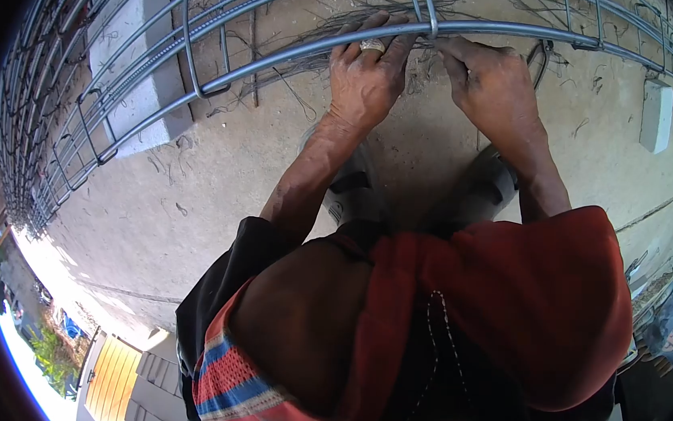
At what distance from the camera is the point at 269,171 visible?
0.437m

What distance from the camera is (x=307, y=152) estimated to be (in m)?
0.271

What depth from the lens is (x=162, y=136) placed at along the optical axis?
315 millimetres

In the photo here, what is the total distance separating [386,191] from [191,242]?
52.2 cm

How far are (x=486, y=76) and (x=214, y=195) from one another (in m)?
0.510

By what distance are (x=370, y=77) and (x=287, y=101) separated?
0.202 metres

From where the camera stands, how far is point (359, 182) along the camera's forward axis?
0.384 meters

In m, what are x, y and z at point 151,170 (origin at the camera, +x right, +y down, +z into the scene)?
(-0.427, -0.083, 0.448)

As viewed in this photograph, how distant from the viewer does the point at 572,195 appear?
39.7 cm

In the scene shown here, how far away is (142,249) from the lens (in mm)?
653

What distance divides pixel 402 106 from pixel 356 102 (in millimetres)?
158

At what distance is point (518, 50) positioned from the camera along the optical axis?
250 millimetres

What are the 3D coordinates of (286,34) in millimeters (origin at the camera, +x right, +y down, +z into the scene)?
(-79, -251, 288)

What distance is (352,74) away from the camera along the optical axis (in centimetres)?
19.7

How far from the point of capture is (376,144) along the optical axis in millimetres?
389

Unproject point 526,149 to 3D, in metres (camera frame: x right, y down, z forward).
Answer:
(0.156, -0.049, 0.156)
